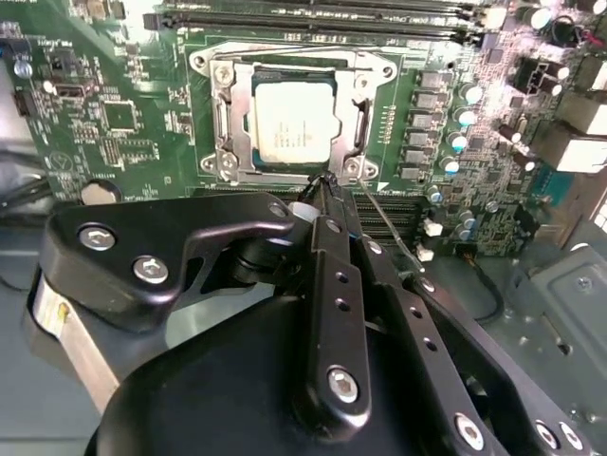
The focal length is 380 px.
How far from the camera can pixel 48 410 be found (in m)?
0.16

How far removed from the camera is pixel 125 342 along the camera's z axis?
70 millimetres

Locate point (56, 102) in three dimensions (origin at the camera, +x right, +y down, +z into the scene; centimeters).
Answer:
(-13.0, -6.5, 19.6)

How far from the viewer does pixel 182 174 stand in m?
0.22

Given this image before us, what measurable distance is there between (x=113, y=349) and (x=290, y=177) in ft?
0.54

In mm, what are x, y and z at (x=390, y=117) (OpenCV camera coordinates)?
(48, -59, 205)

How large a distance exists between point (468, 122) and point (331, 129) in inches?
2.87

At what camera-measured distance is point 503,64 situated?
19.0 cm

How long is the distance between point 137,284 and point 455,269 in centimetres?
22.8

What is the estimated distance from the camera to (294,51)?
0.600 feet

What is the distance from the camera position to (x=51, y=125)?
8.01 inches

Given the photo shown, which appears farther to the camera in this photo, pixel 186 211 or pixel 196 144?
pixel 196 144

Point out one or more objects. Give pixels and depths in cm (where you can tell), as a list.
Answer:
- thin wire lever [385,218]
- cpu [292,122]: 19.6 cm

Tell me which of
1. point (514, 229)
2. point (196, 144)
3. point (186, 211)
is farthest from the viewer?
point (514, 229)

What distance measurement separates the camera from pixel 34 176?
23.6 cm

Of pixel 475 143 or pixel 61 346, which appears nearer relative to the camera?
pixel 61 346

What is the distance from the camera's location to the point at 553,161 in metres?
0.20

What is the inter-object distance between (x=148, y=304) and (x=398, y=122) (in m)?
0.17
